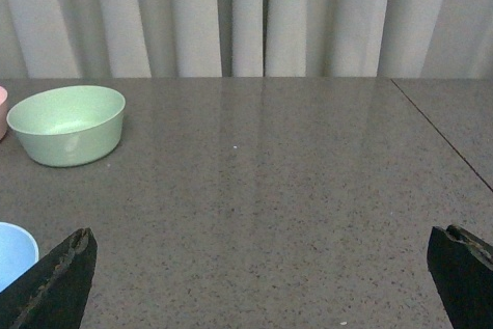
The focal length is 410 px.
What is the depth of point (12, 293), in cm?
7.3
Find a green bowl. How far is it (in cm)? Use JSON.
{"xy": [84, 134], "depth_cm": 38.7}
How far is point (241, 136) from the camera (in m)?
0.467
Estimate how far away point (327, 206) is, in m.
0.357
